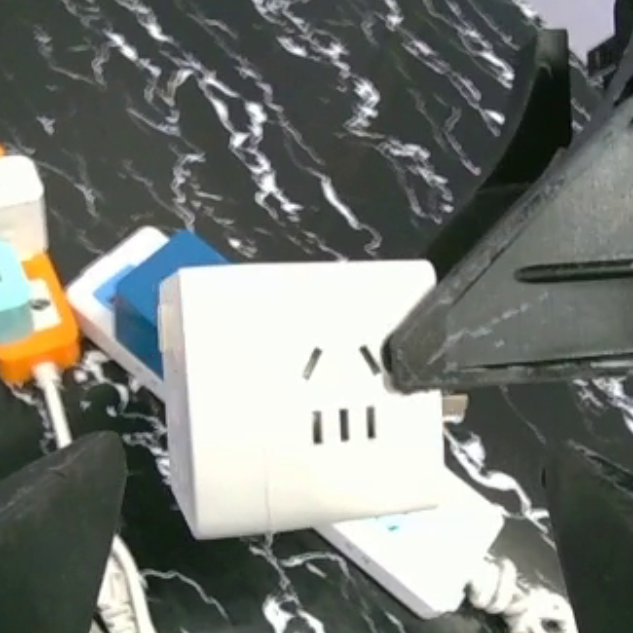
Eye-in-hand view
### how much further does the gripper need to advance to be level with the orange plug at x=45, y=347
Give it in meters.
0.211 m

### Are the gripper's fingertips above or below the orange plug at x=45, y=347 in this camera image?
below

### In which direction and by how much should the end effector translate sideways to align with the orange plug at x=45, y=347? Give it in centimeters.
17.4 cm left

